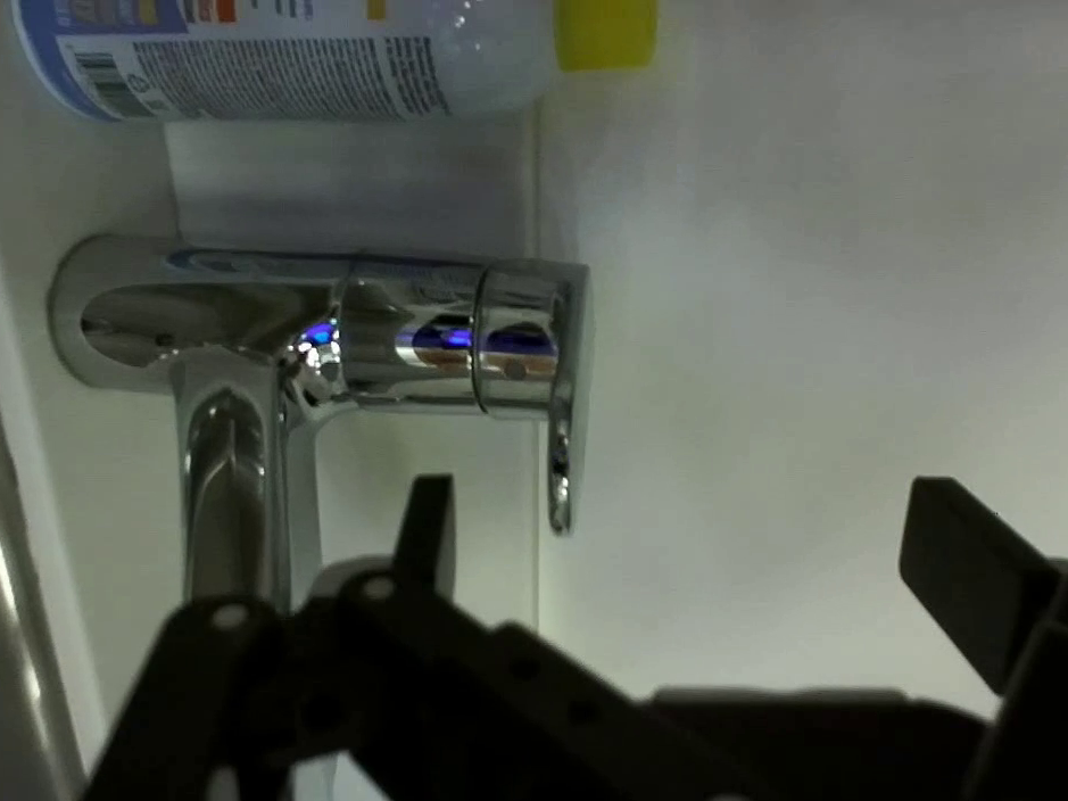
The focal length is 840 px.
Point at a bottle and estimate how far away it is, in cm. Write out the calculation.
Location: (286, 69)
Opposite edges: (31, 60), (650, 60)
Span in pixels = 650 - 31 = 619 px
Physical span ≈ 20.0 cm
Distance from the camera = focal length × physical span / span in pixels = 840 × 20.0 / 619 = 27.1 cm
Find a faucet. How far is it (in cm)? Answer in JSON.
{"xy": [399, 337], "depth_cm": 27.1}
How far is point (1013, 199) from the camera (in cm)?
30.3
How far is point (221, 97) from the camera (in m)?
0.27
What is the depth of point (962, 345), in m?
0.33
